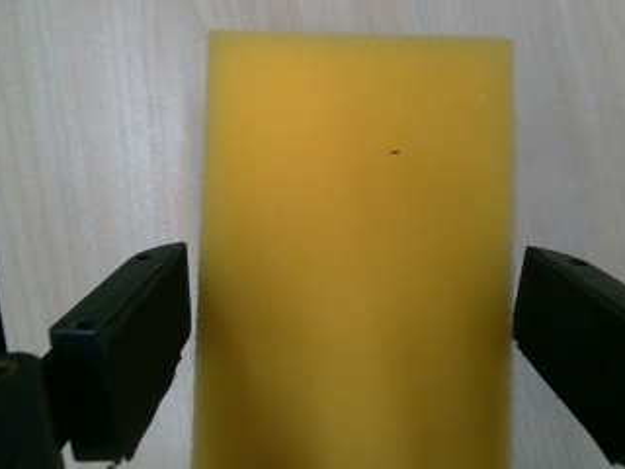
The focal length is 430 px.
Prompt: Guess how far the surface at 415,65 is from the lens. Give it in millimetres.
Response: 92 millimetres

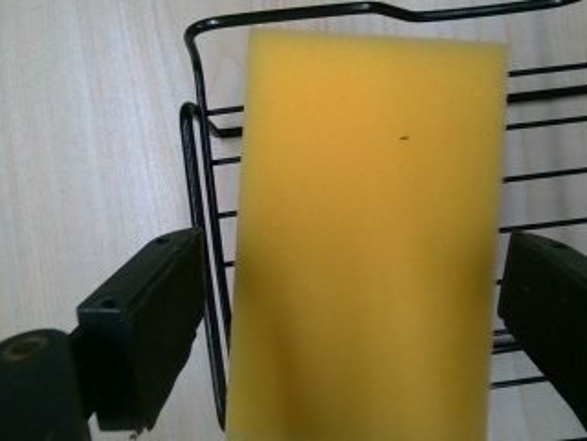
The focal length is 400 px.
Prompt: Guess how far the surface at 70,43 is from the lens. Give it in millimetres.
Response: 175 millimetres

